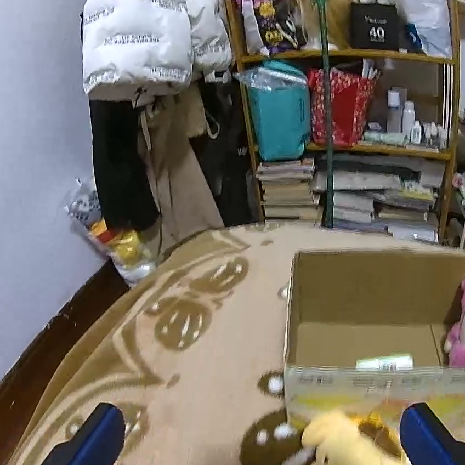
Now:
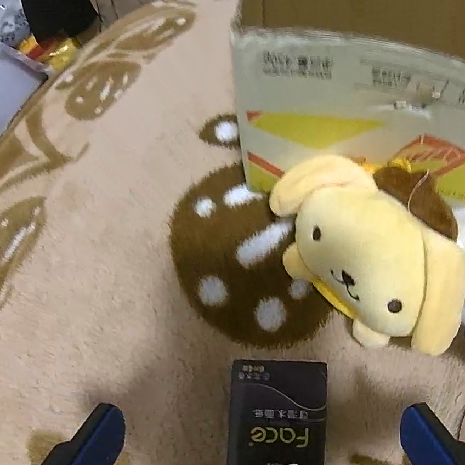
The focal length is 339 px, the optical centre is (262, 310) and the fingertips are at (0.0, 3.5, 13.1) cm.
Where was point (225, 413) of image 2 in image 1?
out of view
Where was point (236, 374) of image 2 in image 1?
out of view
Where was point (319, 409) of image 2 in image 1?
out of view
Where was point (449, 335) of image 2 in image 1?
out of view
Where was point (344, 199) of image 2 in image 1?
[341, 442]
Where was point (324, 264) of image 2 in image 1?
out of view
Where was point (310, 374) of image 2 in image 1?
out of view
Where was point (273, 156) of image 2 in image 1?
[304, 413]
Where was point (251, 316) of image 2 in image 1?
out of view
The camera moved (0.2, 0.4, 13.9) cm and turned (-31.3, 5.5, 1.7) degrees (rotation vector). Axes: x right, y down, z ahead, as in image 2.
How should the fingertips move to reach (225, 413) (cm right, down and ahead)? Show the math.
Match in image 1: out of view, so can't triangulate
Depth by eye: about 16.7 cm
Right of the camera: about -1.9 cm
Down from the camera: about 5.3 cm
From the fingertips = (right, down, depth) - fingertips = (-1.9, 5.3, 16.7) - (0.0, 3.5, 13.1) = (-1.9, 1.8, 3.6) cm
If I closed now, would that point be between the fingertips? no
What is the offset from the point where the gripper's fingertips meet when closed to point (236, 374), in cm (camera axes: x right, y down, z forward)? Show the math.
Match in image 1: out of view, so can't triangulate
Depth by eye: about 15.8 cm
Right of the camera = (x - centre x) * depth / focal length = (236 - 262) * 15.8 / 339 = -1.2 cm
Down from the camera = (y - centre y) * depth / focal length = (374 - 310) * 15.8 / 339 = 3.0 cm
From the fingertips = (right, down, depth) - fingertips = (-1.2, 3.0, 15.8) - (0.0, 3.5, 13.1) = (-1.2, -0.5, 2.7) cm
If I closed now, would that point be between the fingertips? no
